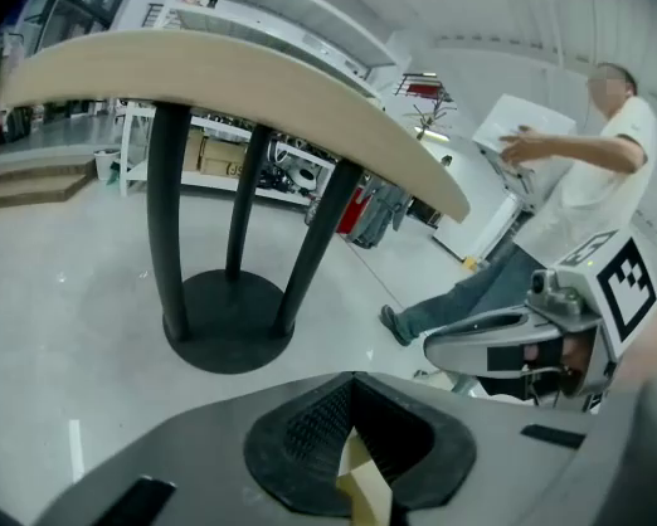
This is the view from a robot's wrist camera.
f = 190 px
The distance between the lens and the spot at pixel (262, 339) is seventy-three centimetres.
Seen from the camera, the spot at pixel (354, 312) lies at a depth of one hundred eleven centimetres.
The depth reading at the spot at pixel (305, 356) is seventy-five centimetres.
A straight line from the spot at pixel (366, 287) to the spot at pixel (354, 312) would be thirty-four centimetres long.
